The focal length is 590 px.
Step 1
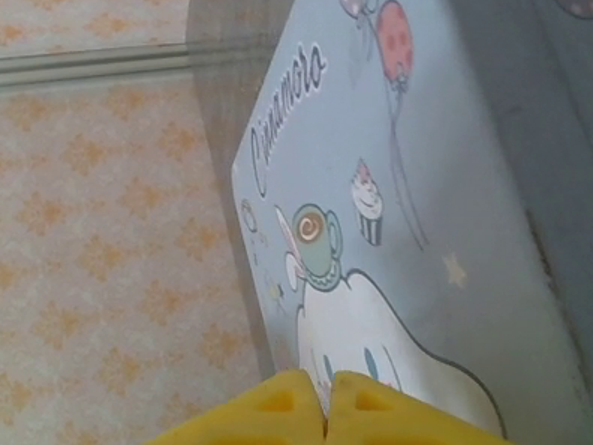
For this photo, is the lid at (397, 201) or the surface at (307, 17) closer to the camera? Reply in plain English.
That would be the lid at (397, 201).

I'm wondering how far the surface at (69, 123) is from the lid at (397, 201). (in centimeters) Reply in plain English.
I get 77.5 centimetres.

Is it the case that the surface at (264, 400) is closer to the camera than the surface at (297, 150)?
yes

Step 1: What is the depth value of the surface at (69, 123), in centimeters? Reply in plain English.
It's 79.4 centimetres away.

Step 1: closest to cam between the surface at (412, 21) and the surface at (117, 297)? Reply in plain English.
The surface at (412, 21) is the nearer one.

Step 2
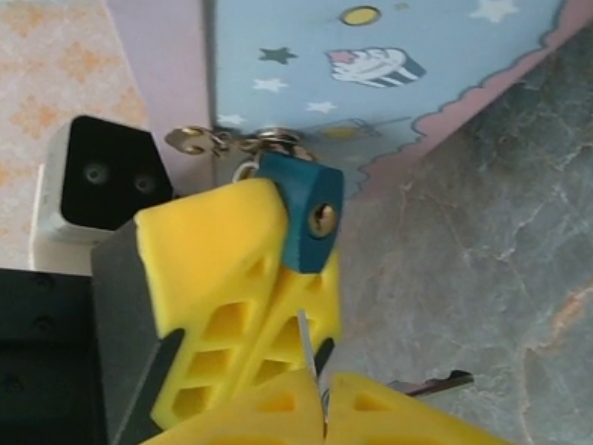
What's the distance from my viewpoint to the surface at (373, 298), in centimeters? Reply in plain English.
About 32.8 centimetres.

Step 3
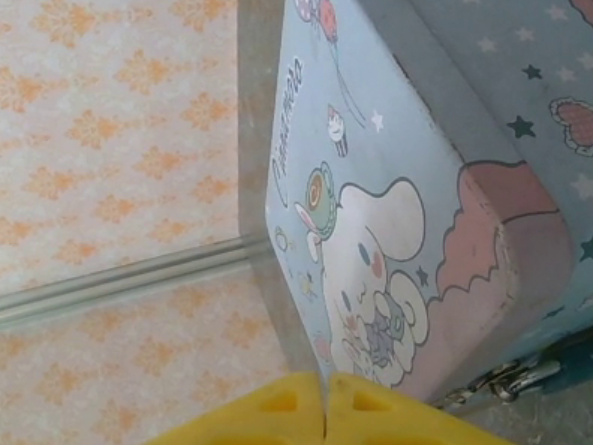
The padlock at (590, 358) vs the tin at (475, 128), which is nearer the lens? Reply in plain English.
The tin is closest.

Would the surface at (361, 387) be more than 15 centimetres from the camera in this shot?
no

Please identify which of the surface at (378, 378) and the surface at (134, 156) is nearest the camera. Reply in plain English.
Going with the surface at (378, 378).

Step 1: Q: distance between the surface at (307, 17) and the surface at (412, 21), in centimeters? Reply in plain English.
I get 4.5 centimetres.

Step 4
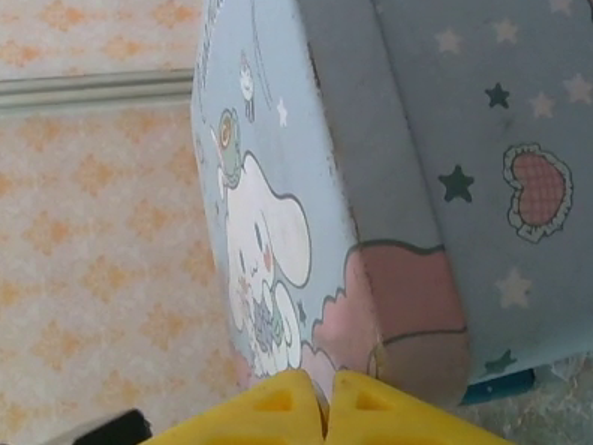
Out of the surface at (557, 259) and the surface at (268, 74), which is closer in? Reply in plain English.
The surface at (557, 259) is the nearer one.

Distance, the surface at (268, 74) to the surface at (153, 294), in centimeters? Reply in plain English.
Straight line: 67.7 centimetres.

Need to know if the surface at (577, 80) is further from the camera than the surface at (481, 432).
yes

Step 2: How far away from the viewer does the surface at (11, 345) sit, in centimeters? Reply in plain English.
About 16.5 centimetres.

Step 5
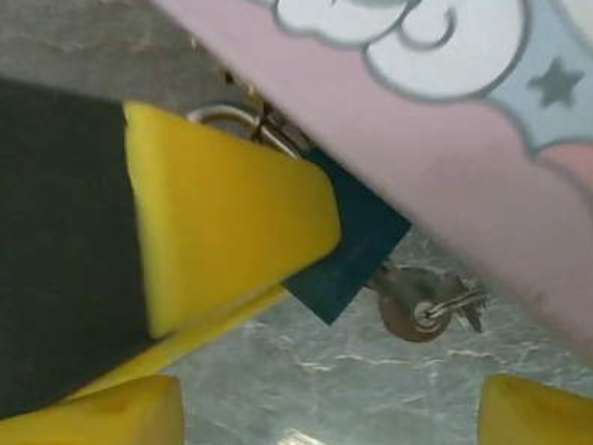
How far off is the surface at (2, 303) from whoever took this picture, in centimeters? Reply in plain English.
8.0 centimetres from the camera.

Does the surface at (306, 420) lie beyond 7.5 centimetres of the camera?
yes

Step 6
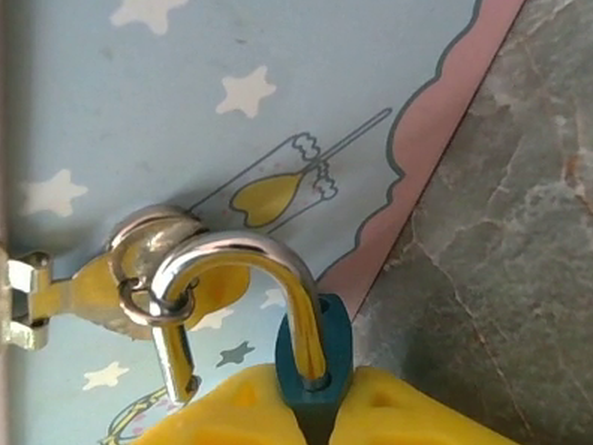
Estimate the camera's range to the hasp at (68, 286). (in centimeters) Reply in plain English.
The camera is 7.6 centimetres from the hasp at (68, 286).

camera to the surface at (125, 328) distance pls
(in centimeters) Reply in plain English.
Depth: 8.4 centimetres.

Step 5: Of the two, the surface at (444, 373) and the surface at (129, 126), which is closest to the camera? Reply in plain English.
The surface at (129, 126) is nearer the lens.

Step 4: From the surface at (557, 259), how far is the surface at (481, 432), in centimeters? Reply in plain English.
The distance is about 4.0 centimetres.

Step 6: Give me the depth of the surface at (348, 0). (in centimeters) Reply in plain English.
Maybe 6.5 centimetres.

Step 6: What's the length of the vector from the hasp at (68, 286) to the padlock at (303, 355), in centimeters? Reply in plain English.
It's about 3.2 centimetres.

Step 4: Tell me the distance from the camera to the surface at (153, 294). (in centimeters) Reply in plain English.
It's 76.5 centimetres away.

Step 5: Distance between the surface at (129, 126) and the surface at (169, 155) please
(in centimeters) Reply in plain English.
approx 0.7 centimetres

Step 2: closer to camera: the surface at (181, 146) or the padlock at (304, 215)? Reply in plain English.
The padlock at (304, 215) is the nearer one.

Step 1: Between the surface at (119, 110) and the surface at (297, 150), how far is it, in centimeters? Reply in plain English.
My estimate is 72.1 centimetres.

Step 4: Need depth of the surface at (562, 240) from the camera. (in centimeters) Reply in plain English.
The depth is 10.0 centimetres.

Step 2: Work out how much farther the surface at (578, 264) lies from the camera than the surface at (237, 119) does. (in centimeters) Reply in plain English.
Roughly 3.2 centimetres farther from the camera.

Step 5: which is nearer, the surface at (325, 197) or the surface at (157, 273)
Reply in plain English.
Pretty sure it's the surface at (157, 273).

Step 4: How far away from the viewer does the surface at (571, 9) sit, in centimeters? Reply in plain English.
About 11.1 centimetres from the camera.

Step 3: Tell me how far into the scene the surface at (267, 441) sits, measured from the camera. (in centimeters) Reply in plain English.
7.3 centimetres, roughly.

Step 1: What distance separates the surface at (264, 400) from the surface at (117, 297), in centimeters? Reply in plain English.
About 71.6 centimetres.

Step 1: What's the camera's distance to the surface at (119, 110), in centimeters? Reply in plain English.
About 81.4 centimetres from the camera.

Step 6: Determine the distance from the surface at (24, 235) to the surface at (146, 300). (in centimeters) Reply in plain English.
1.7 centimetres or so.

